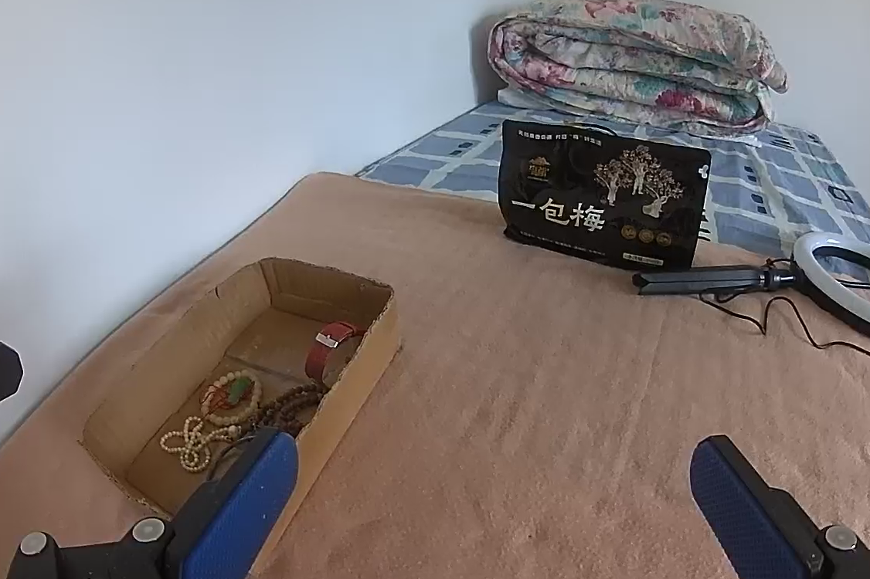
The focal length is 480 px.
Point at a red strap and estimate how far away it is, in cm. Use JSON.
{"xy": [333, 333], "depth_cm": 34.4}
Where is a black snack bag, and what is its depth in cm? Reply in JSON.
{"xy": [591, 194], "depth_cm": 51.0}
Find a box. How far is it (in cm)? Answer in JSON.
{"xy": [260, 323], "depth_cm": 43.9}
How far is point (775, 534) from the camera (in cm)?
6.8
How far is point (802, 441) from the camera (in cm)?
32.4
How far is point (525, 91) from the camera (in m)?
1.136
